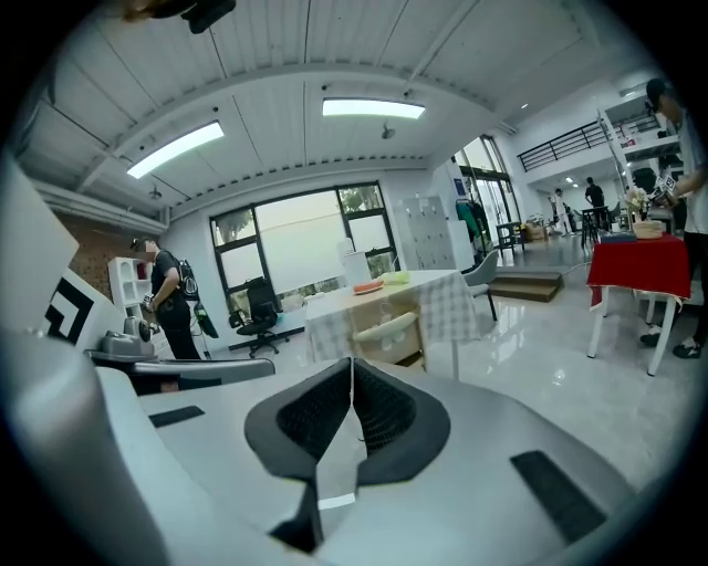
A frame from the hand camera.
- How far back from the lens is the spot at pixel column 492, row 160? Answer in cm. Just the number.
= 365
- Tell me the distance from the viewpoint to the spot at pixel column 454, row 301. Answer in cm. Just the number.
= 81
- Less than 700 centimeters between the lens and the spot at pixel column 333, row 197? (yes/no)
= Yes.
- The spot at pixel column 216, row 190 closer than the spot at pixel column 437, row 191? (yes/no)
= Yes.
- What's the camera's distance to the spot at pixel column 248, row 354? Answer in cm. Just the number.
= 230
- I need the actual distance from the spot at pixel column 477, row 188 to the spot at pixel column 216, row 190, not the on-screen one. Answer in cm. Just the number.
= 602
- Say the depth of the spot at pixel column 477, row 188. Answer in cm. Just the number.
= 357
- What distance is there between the spot at pixel column 492, row 160 and the spot at pixel column 333, row 197? Answer in cm. Just the number.
= 521
